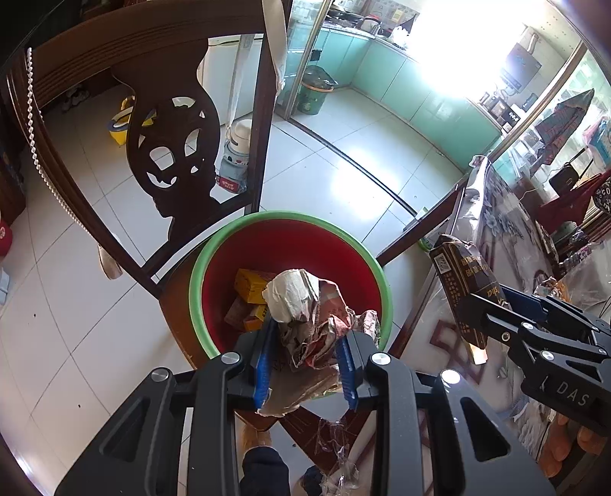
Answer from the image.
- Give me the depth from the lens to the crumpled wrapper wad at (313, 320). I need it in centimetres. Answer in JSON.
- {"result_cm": 9.0}
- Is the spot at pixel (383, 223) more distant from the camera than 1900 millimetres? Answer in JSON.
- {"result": false}
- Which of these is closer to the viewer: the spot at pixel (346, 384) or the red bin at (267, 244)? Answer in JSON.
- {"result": "spot at pixel (346, 384)"}
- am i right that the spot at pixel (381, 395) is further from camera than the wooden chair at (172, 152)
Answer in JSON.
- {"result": false}
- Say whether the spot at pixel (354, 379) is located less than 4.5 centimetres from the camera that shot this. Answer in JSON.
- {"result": false}
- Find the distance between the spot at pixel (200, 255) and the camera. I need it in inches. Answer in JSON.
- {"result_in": 9.8}
